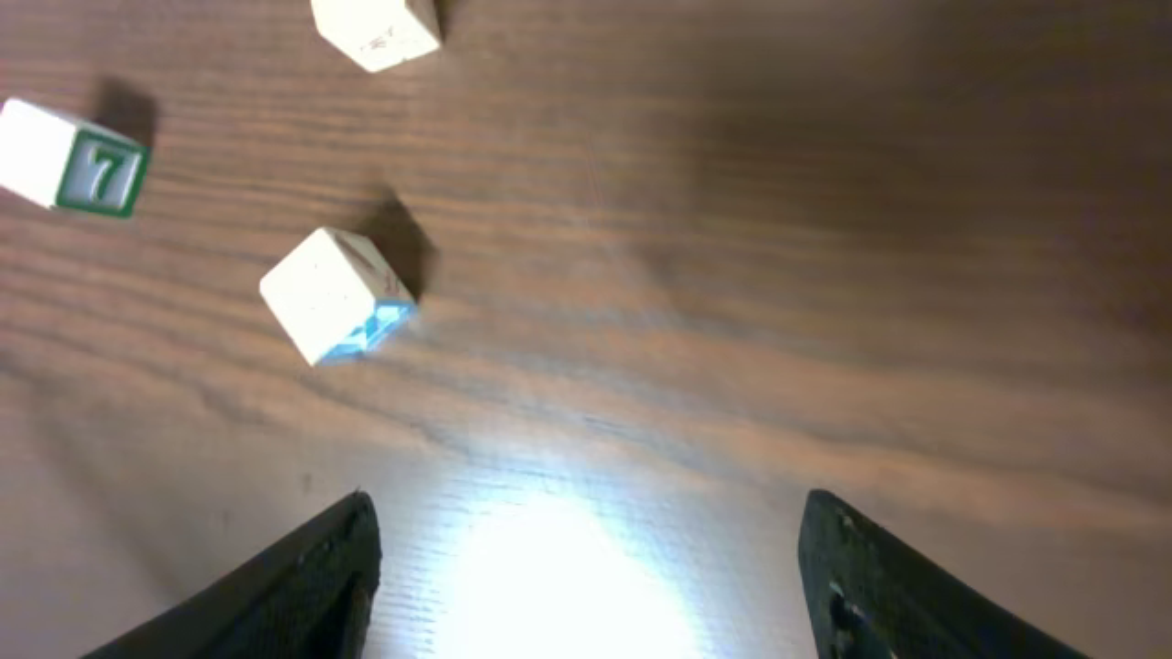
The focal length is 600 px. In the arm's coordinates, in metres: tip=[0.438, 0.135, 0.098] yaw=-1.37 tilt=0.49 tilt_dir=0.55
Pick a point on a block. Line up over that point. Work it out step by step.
Block: pixel (70, 163)
Spot straight below the gripper: (637, 440)
Error right in the picture ≈ -0.194 m
Error up in the picture ≈ 0.094 m
Picture right, in the arm's axes = (cos(yaw), sin(yaw)) = (cos(-1.37), sin(-1.37)) = (0.199, -0.980)
Picture up, in the arm's axes = (-sin(yaw), cos(yaw)) = (0.980, 0.199)
Move = error right × picture right + error up × picture up = -0.194 × (0.199, -0.980) + 0.094 × (0.980, 0.199) = (0.054, 0.209) m
New position = tip + move = (0.438, 0.135) + (0.054, 0.209) = (0.492, 0.344) m
Distance to move = √(0.054² + 0.209²) = 0.216 m
Lined up to begin with (within 0.02 m)? 0.216 ≥ 0.02, so no
